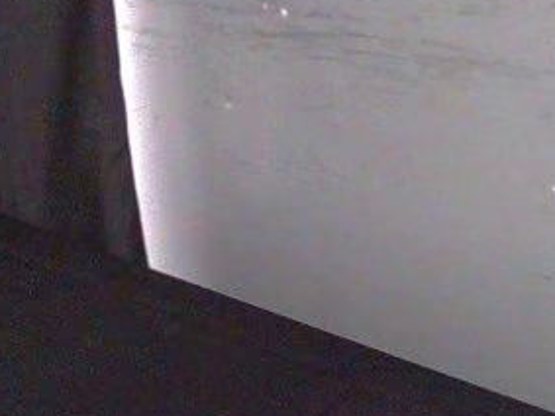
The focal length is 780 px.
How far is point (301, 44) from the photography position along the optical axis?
2.844 feet

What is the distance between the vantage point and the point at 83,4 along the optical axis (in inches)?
36.37

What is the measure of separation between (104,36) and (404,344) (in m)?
0.508

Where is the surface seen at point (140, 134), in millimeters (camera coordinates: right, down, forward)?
(-187, -99, 1076)

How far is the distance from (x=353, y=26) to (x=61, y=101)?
37.1cm

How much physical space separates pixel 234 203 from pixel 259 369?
50.9 cm

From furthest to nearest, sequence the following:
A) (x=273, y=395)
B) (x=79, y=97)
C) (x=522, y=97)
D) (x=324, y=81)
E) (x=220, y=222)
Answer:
(x=220, y=222)
(x=79, y=97)
(x=324, y=81)
(x=522, y=97)
(x=273, y=395)

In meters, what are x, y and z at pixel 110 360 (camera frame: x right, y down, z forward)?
(-0.114, 0.105, 0.524)

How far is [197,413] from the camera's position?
0.464 m

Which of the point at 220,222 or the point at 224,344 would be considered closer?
the point at 224,344

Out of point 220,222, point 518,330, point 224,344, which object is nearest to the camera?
point 224,344

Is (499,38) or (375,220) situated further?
(375,220)

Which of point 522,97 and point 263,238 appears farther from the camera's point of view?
point 263,238

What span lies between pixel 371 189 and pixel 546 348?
25.0cm

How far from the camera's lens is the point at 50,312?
0.592 m

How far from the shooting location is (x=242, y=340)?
0.543 meters

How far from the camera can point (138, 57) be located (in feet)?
3.410

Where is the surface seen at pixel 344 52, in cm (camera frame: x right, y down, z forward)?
(7.1, -16.3, 83.4)

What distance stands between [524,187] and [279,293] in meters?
0.368

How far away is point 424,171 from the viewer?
809mm

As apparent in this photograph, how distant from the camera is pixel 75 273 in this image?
2.155 feet

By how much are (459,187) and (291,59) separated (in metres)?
0.241

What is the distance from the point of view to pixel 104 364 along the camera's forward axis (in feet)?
1.703
